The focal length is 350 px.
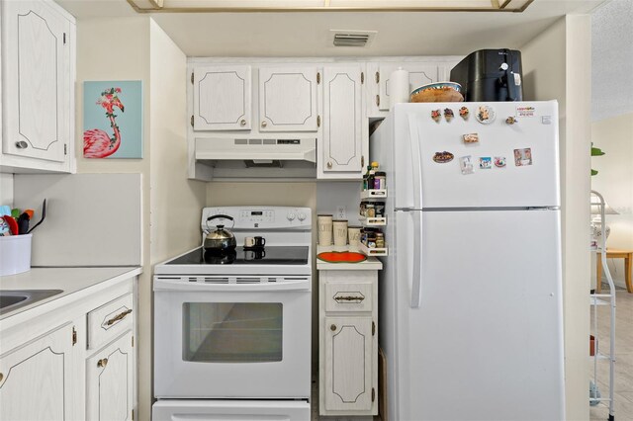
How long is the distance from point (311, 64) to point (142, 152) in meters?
1.15

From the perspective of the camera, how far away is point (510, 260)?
1.56 metres

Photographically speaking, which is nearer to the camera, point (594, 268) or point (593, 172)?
point (593, 172)

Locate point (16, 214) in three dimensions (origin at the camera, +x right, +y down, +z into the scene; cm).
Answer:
(-136, 2, 158)

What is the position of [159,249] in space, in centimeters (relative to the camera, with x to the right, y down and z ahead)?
(-81, 20, 180)

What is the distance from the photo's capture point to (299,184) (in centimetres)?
250

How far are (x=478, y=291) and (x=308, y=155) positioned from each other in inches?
45.8

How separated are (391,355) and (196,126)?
68.0 inches

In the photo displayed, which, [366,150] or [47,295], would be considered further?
[366,150]

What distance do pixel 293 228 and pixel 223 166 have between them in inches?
25.9

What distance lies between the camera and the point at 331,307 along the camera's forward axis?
1.85 metres

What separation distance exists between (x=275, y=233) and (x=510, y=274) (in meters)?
1.43

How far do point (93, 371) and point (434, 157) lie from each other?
163 centimetres

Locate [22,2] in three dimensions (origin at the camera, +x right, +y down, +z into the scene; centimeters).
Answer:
(-116, -82, 137)

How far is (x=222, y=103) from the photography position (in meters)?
2.16

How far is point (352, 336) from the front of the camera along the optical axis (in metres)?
1.84

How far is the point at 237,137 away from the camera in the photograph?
2115mm

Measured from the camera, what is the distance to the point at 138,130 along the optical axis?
66.7 inches

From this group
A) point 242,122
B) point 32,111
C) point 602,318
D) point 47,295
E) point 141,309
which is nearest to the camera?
point 47,295

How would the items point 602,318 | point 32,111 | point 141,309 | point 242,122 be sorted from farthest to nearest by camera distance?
point 602,318 → point 242,122 → point 141,309 → point 32,111

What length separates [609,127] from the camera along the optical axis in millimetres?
4945

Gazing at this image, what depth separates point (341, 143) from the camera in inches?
86.4

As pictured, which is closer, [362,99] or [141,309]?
[141,309]
